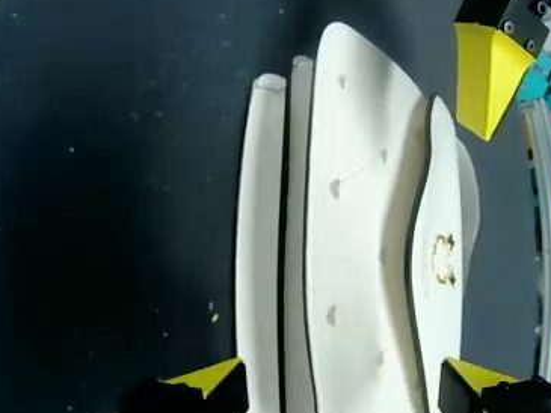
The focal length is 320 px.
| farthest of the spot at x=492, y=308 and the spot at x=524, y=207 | The spot at x=524, y=207 |
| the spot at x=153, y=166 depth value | 0.140 m |
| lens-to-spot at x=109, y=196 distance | 0.128 m |
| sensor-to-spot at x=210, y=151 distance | 0.155 m |
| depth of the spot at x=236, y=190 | 0.159 m |
